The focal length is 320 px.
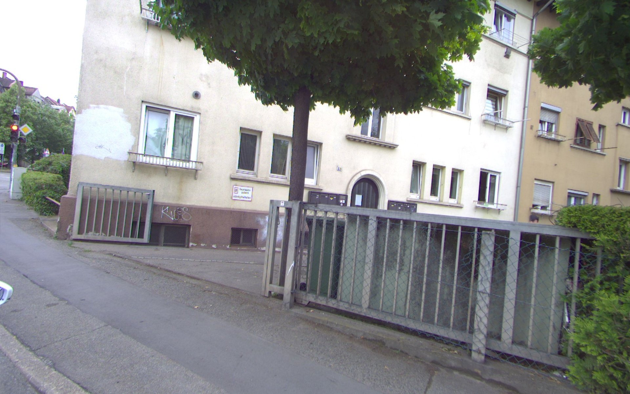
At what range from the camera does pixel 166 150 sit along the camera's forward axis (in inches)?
288

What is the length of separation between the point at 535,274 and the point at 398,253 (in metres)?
1.21

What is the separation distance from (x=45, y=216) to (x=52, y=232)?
83.0 inches

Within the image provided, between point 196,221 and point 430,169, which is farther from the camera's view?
point 430,169

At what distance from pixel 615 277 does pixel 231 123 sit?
24.0 ft

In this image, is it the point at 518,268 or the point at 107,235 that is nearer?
the point at 518,268

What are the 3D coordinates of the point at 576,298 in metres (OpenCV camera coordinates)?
(2.19, 0.75, 2.73)

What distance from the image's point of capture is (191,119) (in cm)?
758

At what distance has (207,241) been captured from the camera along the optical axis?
25.0 ft

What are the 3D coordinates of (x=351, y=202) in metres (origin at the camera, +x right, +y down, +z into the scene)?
(1.00, -0.10, 9.23)

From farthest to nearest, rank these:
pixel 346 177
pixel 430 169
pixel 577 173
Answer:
pixel 577 173
pixel 430 169
pixel 346 177

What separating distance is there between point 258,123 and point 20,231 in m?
5.44

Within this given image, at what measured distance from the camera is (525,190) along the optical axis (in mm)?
12582

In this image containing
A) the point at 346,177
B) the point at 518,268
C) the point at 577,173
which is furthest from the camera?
the point at 577,173

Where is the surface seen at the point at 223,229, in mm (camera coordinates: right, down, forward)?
(-2215, 552, 7766)

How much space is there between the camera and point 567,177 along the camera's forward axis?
13.5 meters

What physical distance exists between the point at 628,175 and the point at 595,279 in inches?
701

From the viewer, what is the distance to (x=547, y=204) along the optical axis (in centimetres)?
1216

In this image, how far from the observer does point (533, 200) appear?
1275 cm

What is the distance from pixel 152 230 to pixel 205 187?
1.49m

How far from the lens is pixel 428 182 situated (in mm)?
10494

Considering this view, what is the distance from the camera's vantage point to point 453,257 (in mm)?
3189

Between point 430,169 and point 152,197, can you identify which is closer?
point 152,197
